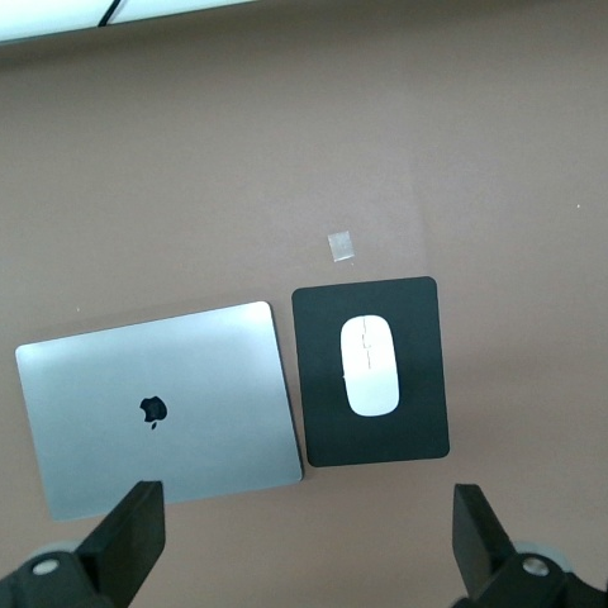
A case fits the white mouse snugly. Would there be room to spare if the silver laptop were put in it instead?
no

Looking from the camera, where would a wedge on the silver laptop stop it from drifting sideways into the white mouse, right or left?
right

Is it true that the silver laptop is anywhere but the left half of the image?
no

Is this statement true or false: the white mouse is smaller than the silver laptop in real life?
true

